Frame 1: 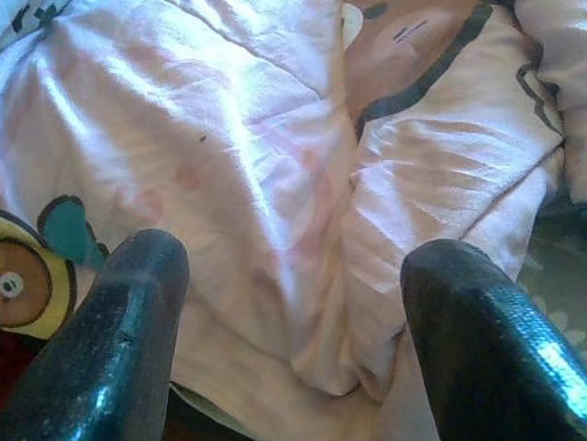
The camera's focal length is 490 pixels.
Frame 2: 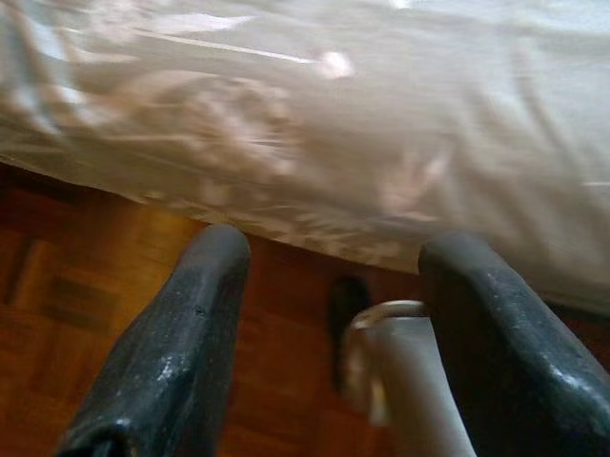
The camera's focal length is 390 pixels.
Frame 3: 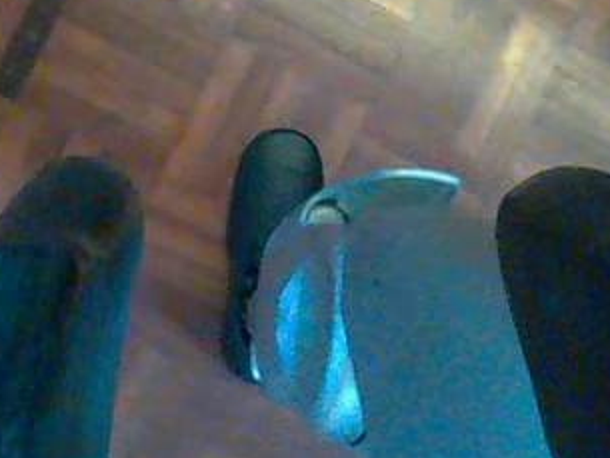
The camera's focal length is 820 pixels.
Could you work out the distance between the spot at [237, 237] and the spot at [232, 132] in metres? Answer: 0.08 m
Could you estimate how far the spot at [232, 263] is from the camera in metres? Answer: 0.64 m
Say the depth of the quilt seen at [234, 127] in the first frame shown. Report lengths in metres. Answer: 0.25 m
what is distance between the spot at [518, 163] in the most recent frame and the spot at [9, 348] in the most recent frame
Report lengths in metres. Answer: 0.66 m
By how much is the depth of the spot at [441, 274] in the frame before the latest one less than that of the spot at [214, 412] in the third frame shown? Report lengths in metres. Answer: 0.58 m
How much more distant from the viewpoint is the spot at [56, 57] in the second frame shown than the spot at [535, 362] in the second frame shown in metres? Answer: 0.22 m
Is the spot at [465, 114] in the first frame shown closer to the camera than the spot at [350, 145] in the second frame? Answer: Yep
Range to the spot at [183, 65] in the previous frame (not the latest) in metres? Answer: 0.27 m
